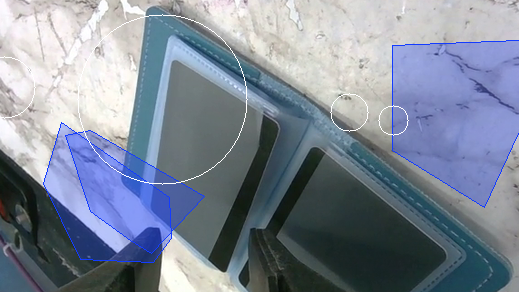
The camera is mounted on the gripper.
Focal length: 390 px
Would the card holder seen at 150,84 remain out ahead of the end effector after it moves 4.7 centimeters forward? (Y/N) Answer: Y.
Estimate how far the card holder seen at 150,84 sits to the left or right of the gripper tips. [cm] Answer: Left: 2.6 centimeters.
